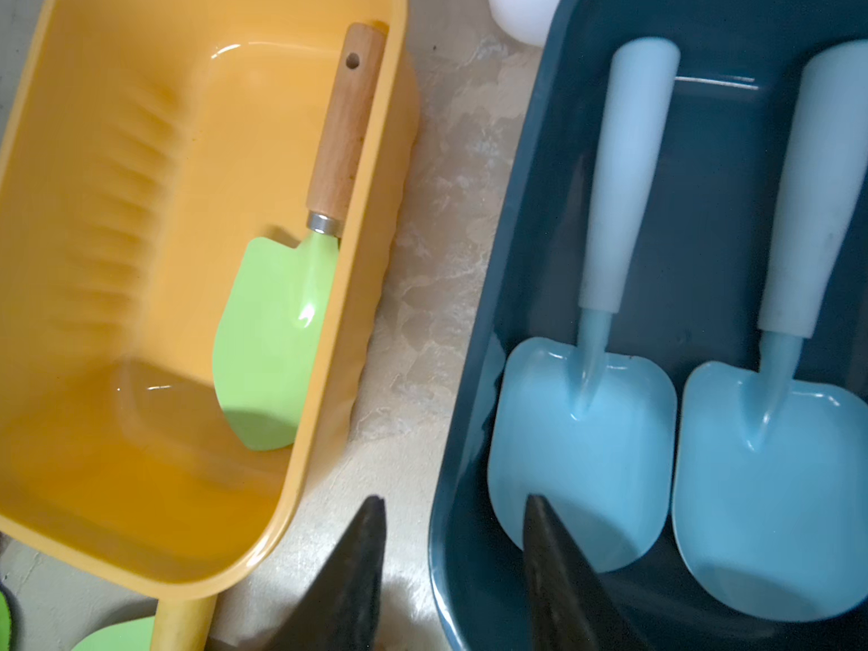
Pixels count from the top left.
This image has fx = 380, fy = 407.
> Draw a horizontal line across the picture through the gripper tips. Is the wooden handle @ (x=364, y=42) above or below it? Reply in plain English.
In the picture, the wooden handle @ (x=364, y=42) is above the gripper tips.
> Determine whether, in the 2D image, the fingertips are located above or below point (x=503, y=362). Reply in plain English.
In the 2D image, the fingertips are below point (x=503, y=362).
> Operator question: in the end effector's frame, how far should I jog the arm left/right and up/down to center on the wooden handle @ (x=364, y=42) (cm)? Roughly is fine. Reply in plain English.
To center the wooden handle @ (x=364, y=42) on the tool axis, the gripper moves 4 cm left and 11 cm up.
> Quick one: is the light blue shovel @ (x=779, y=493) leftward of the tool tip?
No.
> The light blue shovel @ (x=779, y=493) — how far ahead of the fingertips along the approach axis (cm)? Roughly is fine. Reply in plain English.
Looking down the gripper's axis, the fingertips are behind the light blue shovel @ (x=779, y=493) by 4 cm.
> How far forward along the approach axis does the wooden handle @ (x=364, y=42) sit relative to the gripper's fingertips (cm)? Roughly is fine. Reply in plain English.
The approach depth from the fingertips to the wooden handle @ (x=364, y=42) is about 14 cm.
